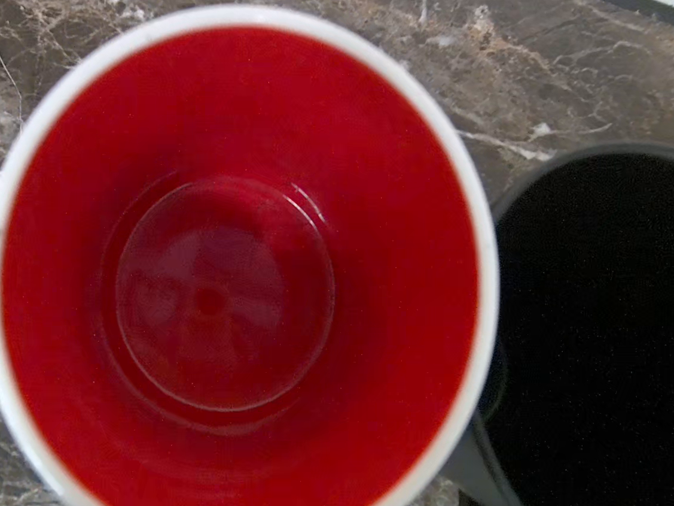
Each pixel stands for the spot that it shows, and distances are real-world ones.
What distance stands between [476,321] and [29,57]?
22.8 cm

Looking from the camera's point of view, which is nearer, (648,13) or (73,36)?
(73,36)

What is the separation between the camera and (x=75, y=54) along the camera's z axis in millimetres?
183

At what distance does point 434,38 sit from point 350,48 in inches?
7.23

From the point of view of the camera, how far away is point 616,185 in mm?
113

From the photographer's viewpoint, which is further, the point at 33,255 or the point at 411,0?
the point at 411,0

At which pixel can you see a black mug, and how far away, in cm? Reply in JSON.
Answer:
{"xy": [660, 371], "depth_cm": 13.5}

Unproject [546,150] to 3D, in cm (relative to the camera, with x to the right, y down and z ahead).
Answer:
(10.1, -4.7, 23.2)

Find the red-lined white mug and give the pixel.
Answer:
[238,284]

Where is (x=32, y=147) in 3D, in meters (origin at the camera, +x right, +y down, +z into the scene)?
(-0.046, -0.015, 0.053)

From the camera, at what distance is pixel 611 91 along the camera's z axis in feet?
0.821

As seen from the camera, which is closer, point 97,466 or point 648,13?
point 97,466

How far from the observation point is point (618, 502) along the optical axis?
121 mm

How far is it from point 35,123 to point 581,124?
0.254 m

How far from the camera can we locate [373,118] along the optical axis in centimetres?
8.1

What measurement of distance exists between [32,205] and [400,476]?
71 mm

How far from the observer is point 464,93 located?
9.03 inches

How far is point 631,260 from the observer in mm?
131

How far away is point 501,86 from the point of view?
23.6 centimetres
